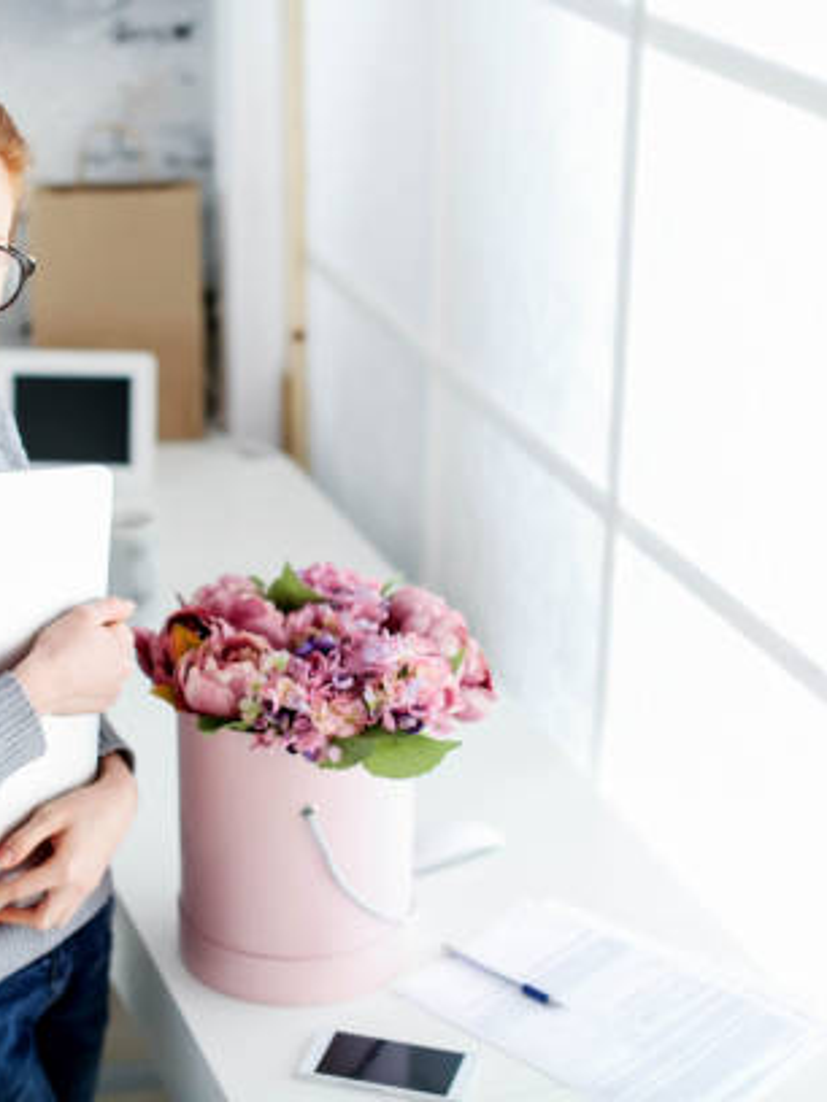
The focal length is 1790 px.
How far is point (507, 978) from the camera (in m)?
1.486
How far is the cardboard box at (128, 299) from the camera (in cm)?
268.2
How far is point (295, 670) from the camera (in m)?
1.370
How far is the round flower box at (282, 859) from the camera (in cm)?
145.5
